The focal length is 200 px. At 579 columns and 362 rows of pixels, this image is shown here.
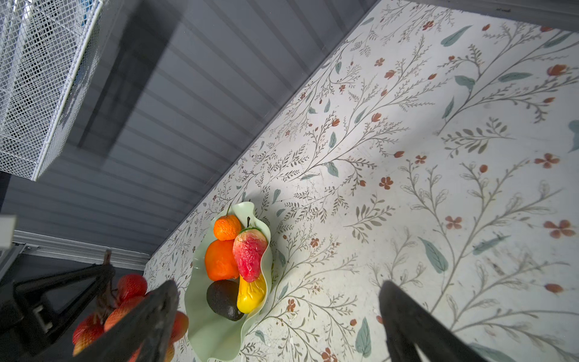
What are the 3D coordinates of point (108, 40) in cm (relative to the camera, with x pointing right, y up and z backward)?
(-33.4, 24.9, -39.8)

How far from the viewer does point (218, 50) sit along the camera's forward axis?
447mm

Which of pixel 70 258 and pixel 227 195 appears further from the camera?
pixel 70 258

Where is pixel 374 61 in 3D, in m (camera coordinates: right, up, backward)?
(0.168, 0.190, -0.359)

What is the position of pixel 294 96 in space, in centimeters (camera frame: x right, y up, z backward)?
(3.8, 18.6, -50.8)

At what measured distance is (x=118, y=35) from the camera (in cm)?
39.5

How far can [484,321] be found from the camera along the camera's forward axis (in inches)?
6.48

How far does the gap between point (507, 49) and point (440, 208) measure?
0.182m

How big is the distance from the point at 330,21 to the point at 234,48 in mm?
223

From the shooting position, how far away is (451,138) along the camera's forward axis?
0.230m

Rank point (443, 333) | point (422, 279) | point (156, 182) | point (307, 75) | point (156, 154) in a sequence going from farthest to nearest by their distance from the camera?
point (156, 182) > point (156, 154) > point (307, 75) > point (422, 279) > point (443, 333)

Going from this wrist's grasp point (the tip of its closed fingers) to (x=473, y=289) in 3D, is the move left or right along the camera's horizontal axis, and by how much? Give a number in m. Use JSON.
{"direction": "right", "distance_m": 0.169}

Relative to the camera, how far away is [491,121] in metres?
0.209

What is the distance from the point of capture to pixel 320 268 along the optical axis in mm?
284

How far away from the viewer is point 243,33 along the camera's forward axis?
1.429 feet

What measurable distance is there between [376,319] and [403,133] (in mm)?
214

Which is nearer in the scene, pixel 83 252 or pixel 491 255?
pixel 491 255

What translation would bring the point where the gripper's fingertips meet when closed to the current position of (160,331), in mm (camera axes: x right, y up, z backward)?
(-46, -8, 13)

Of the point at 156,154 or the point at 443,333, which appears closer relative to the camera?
the point at 443,333

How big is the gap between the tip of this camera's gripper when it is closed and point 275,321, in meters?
0.256

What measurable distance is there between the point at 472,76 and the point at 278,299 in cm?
37.5

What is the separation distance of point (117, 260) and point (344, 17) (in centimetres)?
108.1

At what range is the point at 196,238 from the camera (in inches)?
23.35

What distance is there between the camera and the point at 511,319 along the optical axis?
156 millimetres

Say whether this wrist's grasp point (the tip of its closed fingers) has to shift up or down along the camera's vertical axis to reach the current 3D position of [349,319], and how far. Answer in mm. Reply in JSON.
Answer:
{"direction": "down", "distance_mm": 104}

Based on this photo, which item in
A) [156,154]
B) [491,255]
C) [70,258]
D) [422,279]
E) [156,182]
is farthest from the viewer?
[70,258]

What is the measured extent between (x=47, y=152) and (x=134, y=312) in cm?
49.9
